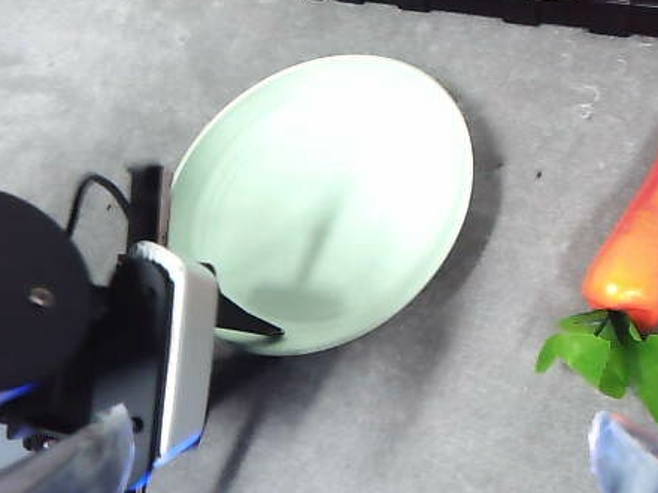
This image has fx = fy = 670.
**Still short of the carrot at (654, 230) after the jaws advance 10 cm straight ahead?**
yes

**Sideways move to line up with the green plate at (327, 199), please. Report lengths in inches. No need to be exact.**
left: 1 in

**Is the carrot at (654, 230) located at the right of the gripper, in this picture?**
yes

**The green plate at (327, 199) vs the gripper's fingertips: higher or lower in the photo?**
higher

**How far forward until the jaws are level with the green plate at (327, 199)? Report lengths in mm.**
298 mm

